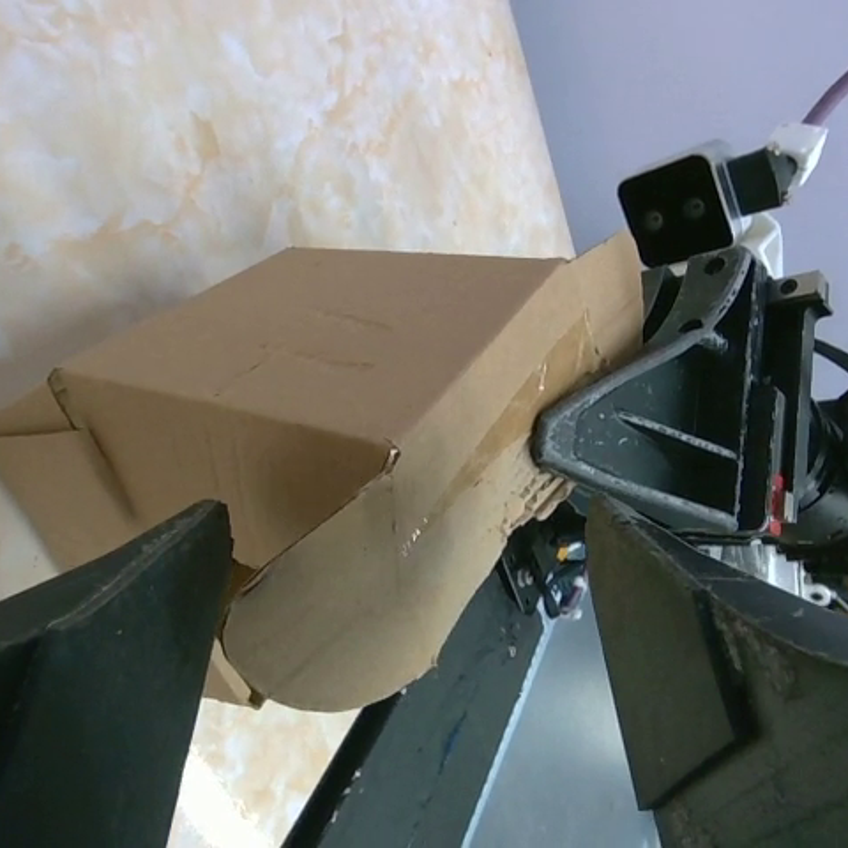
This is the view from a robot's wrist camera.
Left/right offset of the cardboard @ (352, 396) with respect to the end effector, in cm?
Left 1.1 cm
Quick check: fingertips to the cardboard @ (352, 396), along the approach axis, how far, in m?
0.020 m
